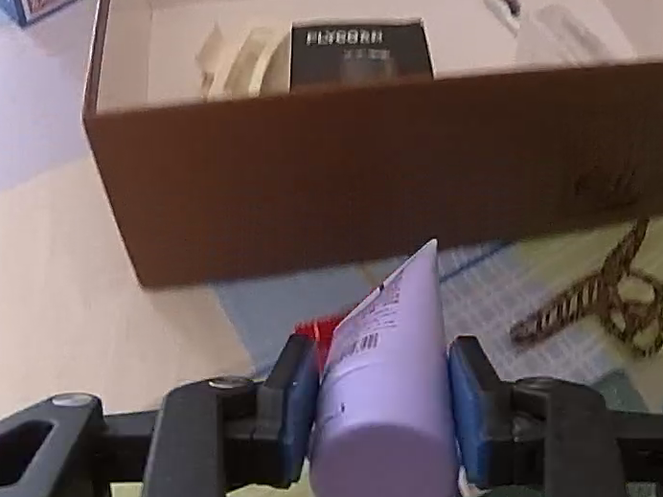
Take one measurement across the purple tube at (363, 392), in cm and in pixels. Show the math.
Real size: about 2.3 cm
Endpoints: (318, 397), (447, 384)
Size in pixels = sqrt((447 - 318)^2 + (397 - 384)^2) = 130 px
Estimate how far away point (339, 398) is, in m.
0.118
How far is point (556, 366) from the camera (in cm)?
32.9
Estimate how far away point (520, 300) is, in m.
0.355
